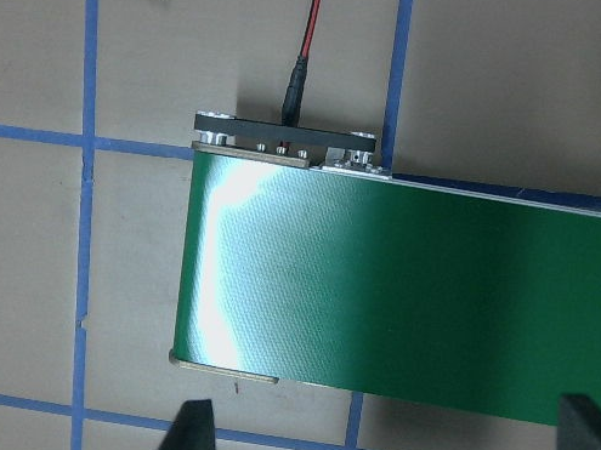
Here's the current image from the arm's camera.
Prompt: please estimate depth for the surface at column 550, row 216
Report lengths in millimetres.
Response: 350 millimeters

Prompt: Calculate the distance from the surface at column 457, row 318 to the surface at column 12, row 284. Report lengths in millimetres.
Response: 370 millimeters

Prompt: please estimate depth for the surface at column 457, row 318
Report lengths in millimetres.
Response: 371 millimeters

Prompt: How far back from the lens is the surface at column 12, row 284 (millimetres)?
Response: 496 millimeters

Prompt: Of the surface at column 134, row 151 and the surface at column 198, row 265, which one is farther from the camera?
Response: the surface at column 134, row 151

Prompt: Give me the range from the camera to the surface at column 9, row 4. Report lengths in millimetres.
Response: 447 millimeters

